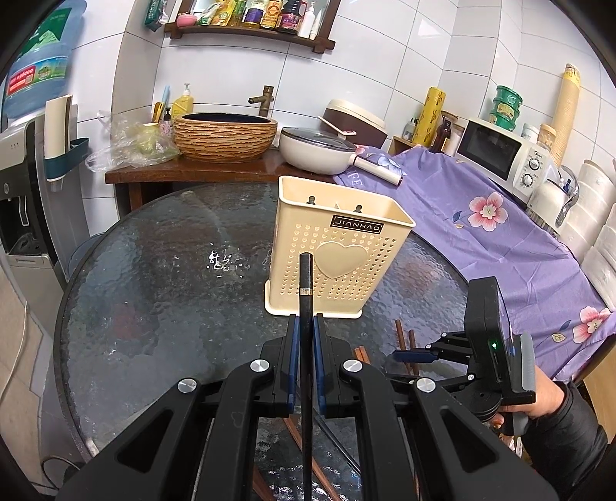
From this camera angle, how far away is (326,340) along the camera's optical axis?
91 mm

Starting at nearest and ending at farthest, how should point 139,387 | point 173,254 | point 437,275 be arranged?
point 139,387 → point 173,254 → point 437,275

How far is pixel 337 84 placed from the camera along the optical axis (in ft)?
3.03

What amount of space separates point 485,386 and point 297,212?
22.9 centimetres

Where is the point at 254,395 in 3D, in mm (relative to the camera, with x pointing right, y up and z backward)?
(-17, -42, -64)

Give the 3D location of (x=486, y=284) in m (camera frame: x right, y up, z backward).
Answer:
(0.153, -0.022, -0.160)

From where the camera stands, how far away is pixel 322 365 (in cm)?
7.7

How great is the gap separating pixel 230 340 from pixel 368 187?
0.71 metres

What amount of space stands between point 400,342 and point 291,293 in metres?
0.17

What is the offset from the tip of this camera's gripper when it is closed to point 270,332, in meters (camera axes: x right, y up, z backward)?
(-0.045, -0.053, -0.140)

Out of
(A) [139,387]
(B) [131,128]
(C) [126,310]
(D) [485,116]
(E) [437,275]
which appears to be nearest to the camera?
(A) [139,387]

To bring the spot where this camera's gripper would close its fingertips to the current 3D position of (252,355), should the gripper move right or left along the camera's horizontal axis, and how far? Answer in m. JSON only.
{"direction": "left", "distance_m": 0.060}

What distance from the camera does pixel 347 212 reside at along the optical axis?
0.686ft

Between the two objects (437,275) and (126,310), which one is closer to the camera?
(126,310)

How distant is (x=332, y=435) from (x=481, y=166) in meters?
1.09

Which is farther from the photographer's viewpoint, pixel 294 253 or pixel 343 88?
pixel 343 88

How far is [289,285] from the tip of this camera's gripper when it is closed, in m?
0.14

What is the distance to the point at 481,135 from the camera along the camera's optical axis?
72.5 cm

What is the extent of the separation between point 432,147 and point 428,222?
500 mm

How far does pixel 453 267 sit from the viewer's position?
513mm

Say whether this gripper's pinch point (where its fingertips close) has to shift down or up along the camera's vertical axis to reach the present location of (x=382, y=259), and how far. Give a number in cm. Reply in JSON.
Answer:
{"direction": "up", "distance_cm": 3.4}

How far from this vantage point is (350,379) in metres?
0.07

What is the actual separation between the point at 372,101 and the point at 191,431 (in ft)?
4.45

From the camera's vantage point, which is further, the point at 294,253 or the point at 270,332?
the point at 270,332

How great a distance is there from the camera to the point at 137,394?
0.16 m

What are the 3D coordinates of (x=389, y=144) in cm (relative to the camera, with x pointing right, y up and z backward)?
(47.2, 66.4, -120.2)

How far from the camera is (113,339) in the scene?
0.20m
